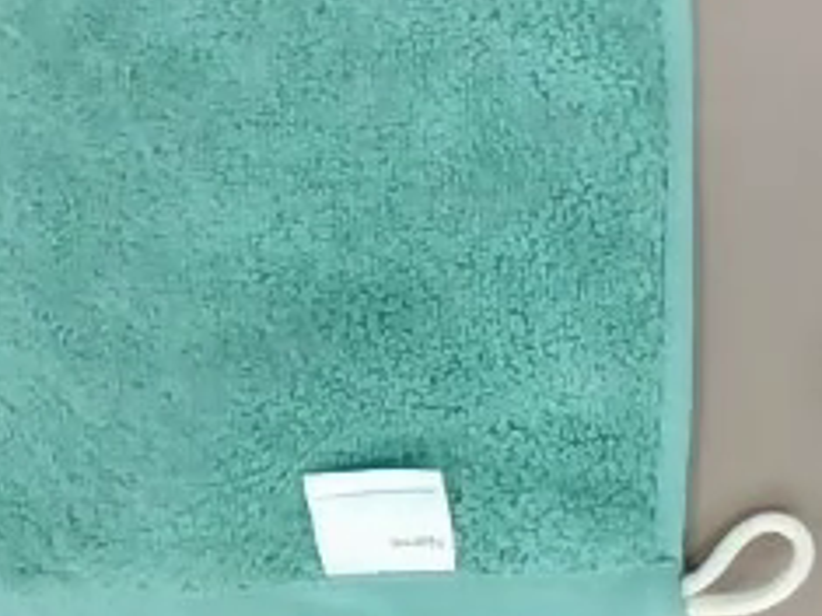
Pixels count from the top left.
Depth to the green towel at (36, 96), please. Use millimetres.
The green towel at (36, 96) sits about 257 millimetres away.
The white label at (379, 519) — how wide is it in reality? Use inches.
1.2 inches
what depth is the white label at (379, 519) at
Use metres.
About 0.292 metres.
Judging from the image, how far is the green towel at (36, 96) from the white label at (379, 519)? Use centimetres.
My estimate is 12.3 centimetres.
